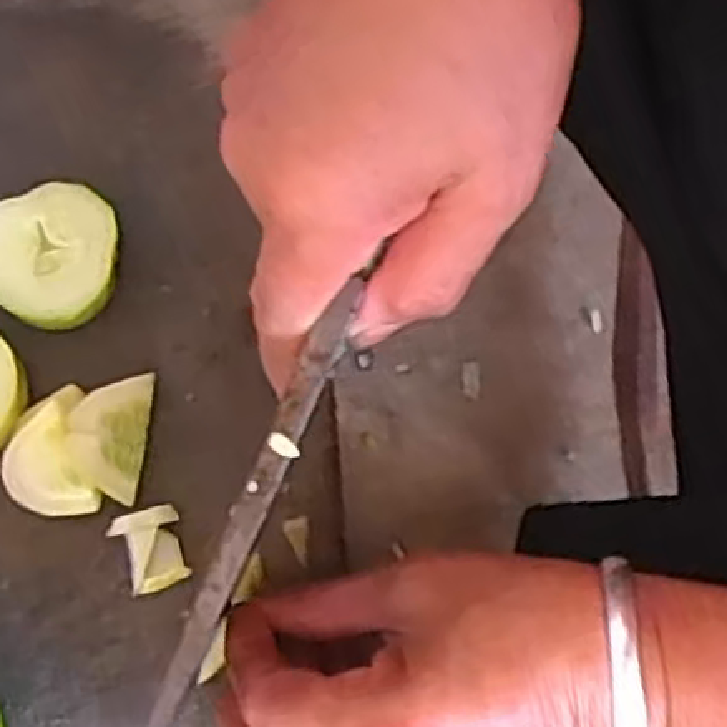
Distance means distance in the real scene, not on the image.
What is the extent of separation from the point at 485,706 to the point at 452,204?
12.7 cm

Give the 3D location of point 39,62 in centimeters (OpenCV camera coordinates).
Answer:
(-12.1, -11.3, 39.1)

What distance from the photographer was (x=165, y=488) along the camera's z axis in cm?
35.4

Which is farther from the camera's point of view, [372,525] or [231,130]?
[372,525]

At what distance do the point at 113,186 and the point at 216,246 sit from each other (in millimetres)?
44

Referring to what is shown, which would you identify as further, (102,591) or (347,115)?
(102,591)

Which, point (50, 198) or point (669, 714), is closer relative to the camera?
point (669, 714)

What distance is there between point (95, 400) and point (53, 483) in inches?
1.22

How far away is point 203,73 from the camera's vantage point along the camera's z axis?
15.56 inches

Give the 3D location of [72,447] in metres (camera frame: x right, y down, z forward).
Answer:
(-0.095, 0.027, 0.342)

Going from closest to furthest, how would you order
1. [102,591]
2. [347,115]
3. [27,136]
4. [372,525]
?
[347,115] → [102,591] → [27,136] → [372,525]

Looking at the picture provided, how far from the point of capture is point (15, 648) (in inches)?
13.32

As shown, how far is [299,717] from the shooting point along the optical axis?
278 millimetres

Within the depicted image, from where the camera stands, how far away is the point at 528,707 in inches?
10.85

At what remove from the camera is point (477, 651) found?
0.276m

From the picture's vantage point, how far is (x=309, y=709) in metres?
0.277

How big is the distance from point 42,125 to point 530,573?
239 millimetres

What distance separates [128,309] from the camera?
1.215 ft

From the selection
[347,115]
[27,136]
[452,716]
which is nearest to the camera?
[347,115]

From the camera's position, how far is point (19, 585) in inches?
13.53

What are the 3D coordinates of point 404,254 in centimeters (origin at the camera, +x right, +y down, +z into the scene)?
(1.0, -2.7, 26.0)

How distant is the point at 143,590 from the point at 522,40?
210mm

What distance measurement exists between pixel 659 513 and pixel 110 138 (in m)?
0.234
